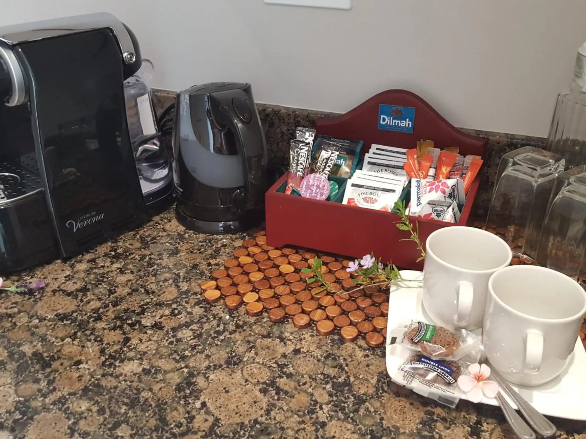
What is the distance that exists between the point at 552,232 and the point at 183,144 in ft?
1.88

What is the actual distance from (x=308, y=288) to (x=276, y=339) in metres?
0.11

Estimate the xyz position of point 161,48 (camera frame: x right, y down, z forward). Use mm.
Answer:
(-255, -332, 1027)

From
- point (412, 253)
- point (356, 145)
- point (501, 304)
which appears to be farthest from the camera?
point (356, 145)

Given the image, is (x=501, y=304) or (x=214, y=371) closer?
(x=501, y=304)

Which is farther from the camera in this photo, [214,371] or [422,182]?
[422,182]

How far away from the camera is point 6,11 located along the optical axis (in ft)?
3.68

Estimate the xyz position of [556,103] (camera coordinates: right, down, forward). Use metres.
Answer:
(0.40, -0.17, 0.77)

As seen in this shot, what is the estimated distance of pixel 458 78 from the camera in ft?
2.84

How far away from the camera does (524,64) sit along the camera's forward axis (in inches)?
32.3

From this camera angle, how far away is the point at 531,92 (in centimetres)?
83

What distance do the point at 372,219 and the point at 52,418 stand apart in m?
0.47

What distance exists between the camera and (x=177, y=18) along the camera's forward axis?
3.25 feet

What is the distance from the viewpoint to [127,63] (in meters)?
0.83

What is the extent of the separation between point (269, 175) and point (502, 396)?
57cm

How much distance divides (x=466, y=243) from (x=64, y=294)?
565 millimetres

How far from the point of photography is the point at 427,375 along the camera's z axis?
58 centimetres

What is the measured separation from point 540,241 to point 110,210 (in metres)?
0.67

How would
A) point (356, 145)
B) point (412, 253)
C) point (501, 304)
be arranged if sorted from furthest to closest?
point (356, 145)
point (412, 253)
point (501, 304)

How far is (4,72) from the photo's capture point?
28.1 inches

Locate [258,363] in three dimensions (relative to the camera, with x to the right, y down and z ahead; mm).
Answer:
(-42, 175, 640)

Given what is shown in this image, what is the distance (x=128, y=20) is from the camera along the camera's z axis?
1027mm

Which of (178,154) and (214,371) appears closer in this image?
(214,371)
